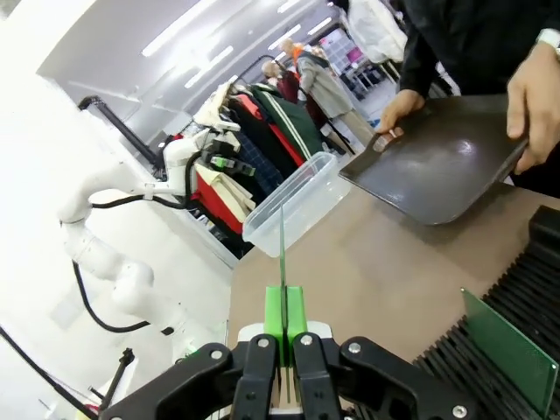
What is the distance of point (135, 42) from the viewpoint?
2.454 meters

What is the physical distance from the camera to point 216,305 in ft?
6.745

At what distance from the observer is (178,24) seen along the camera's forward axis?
2841mm

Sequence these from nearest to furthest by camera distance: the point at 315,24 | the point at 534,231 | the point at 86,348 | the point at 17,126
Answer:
the point at 534,231 → the point at 17,126 → the point at 86,348 → the point at 315,24

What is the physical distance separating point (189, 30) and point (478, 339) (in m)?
3.975

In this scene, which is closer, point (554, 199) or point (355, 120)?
point (554, 199)

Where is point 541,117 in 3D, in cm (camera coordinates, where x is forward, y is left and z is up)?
(23.7, -27.3, 10.5)

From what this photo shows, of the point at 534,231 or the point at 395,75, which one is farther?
the point at 395,75

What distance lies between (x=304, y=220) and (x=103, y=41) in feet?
7.939

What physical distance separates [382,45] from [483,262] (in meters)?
2.104

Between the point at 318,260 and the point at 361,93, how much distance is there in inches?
269.05

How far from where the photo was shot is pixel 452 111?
21.43 inches

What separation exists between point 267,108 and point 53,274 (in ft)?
6.397

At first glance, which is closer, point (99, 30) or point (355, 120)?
point (99, 30)

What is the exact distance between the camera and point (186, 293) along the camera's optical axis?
6.586 ft

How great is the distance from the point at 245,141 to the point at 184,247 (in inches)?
30.40

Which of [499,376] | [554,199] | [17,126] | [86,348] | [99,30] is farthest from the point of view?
[86,348]

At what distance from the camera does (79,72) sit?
207.4 centimetres

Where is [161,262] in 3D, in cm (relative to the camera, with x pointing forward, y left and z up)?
(194.9, 77.6, -28.9)

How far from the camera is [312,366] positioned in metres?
0.092

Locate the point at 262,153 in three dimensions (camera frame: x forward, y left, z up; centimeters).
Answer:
(191.1, 11.4, 39.3)

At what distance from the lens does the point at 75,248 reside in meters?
0.810

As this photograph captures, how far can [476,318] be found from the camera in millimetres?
225
